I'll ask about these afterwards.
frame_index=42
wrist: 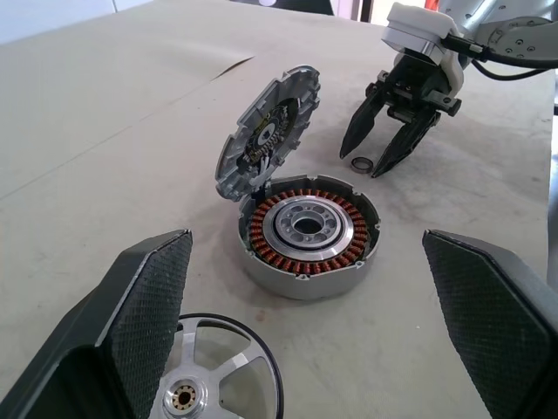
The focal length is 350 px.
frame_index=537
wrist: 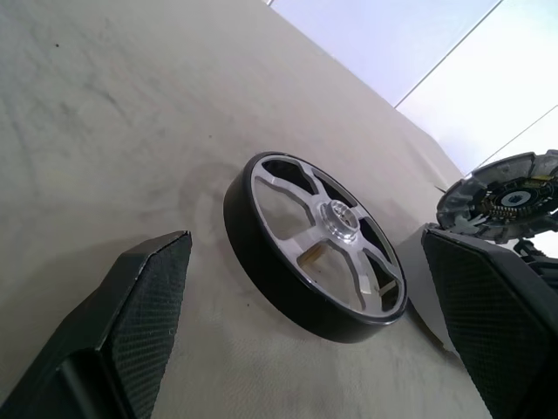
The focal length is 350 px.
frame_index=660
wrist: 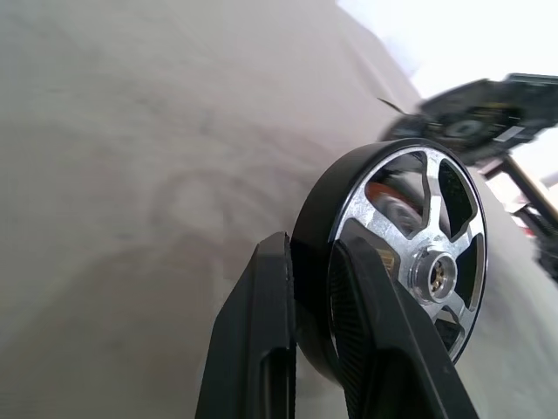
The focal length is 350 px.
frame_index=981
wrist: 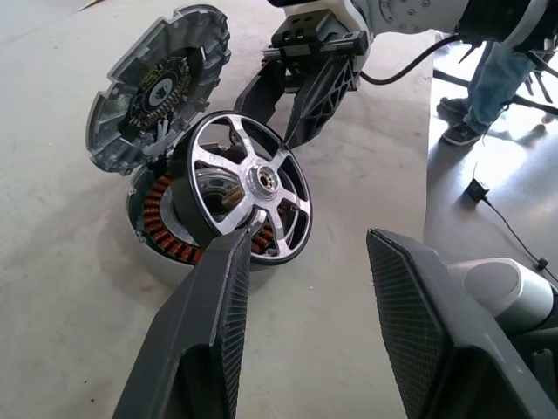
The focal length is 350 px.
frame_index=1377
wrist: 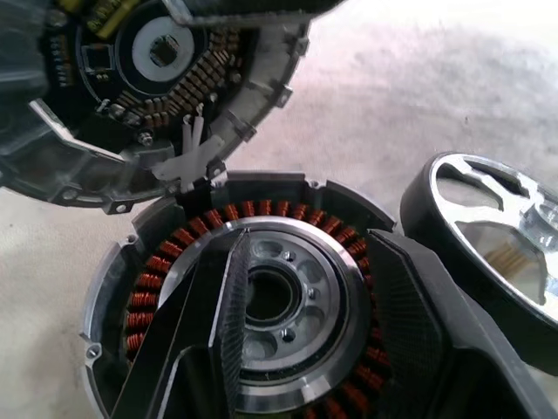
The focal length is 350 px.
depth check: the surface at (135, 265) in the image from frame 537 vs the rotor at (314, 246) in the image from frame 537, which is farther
the rotor at (314, 246) in the image from frame 537
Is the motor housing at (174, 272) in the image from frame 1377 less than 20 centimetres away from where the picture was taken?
yes
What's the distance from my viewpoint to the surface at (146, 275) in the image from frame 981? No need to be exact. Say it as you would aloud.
nineteen centimetres
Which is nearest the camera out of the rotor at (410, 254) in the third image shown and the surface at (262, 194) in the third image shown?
the rotor at (410, 254) in the third image shown
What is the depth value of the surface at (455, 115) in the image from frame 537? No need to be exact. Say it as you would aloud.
eighty-five centimetres
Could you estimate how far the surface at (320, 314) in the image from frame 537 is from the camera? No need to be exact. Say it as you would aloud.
twelve centimetres
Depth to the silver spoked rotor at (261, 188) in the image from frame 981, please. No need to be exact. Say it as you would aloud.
eighteen centimetres
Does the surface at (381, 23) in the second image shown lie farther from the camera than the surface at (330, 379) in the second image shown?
yes
